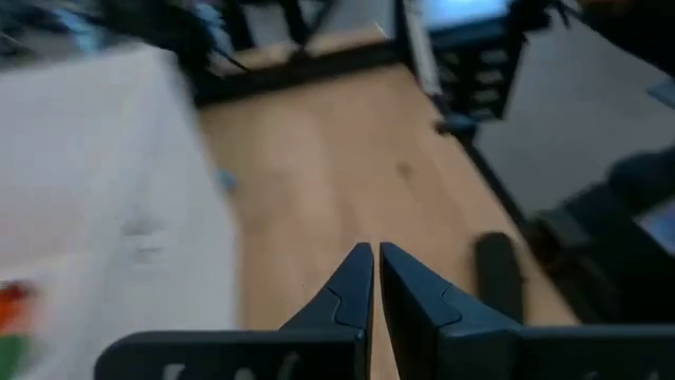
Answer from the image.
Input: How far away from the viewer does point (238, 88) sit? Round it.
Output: 64 cm.
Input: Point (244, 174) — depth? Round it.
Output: I'd estimate 50 cm.
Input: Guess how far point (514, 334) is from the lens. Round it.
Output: About 4 cm from the camera.
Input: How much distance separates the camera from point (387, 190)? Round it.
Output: Approximately 44 cm.
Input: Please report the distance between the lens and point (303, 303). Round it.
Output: The camera is 35 cm from point (303, 303).
